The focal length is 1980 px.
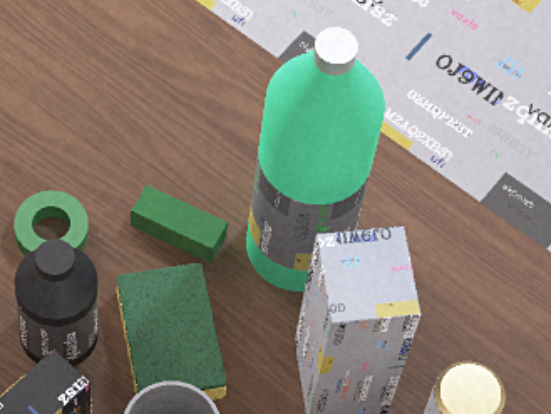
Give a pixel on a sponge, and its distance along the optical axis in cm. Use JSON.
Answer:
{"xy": [171, 329], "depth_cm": 158.2}

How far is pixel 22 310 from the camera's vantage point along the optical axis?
1521mm

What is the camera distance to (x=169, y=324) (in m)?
1.584

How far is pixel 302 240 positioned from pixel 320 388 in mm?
118

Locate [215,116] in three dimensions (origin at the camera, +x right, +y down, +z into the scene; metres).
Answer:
(-0.052, -0.078, 1.712)

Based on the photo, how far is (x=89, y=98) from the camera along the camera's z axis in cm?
171.1

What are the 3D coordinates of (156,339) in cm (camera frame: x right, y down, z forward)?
(-9.5, 10.6, 157.7)

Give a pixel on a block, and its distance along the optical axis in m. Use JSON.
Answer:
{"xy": [178, 223], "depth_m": 1.630}

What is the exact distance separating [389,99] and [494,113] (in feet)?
0.454

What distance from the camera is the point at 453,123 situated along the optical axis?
8.475 feet

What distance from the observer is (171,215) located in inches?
64.29

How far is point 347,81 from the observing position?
55.29 inches

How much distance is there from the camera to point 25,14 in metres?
1.746

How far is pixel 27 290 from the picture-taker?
1.503m
